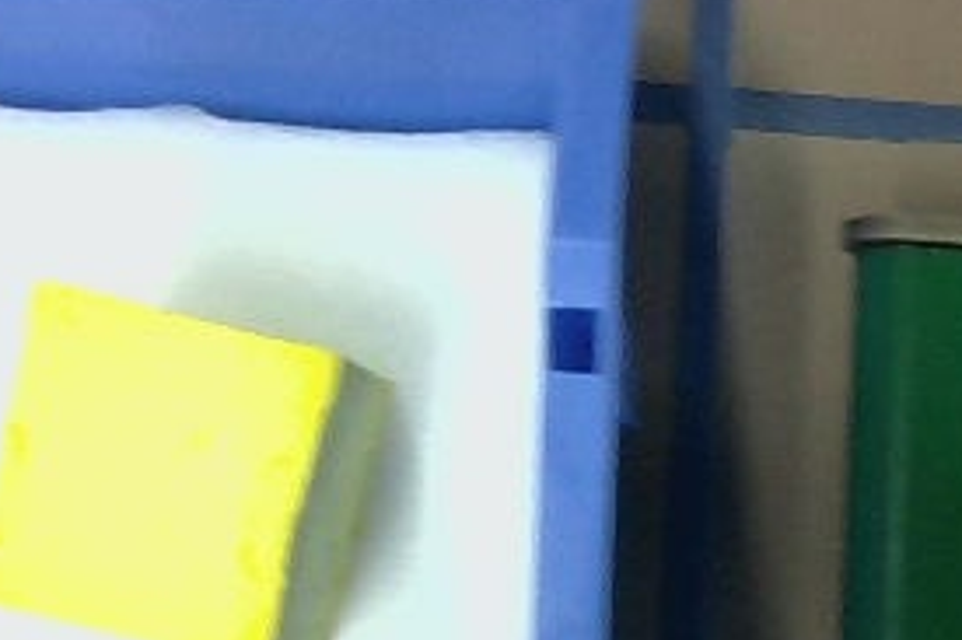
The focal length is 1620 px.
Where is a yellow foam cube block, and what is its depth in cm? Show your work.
Pixel: (166, 477)
Endpoints: (138, 638), (216, 326)
Size in pixels = sqrt((216 - 138)**2 + (638 - 326)**2) = 322 px
Physical size ~ 6.0 cm
Distance from the camera = focal length * physical size / size in pixels = 1620 * 6.0 / 322 = 30.2 cm
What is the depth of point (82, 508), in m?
0.302
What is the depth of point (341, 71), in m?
0.351
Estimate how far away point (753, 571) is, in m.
0.391
